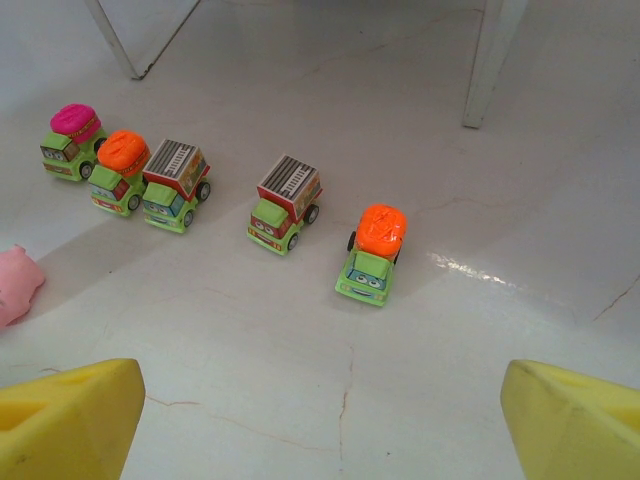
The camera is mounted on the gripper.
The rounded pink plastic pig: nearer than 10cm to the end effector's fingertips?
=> No.
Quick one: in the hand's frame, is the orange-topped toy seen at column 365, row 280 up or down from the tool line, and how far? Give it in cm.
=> down 4.2
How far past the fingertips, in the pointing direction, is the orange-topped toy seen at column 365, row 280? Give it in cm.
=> 11.0
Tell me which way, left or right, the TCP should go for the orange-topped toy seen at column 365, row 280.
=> right
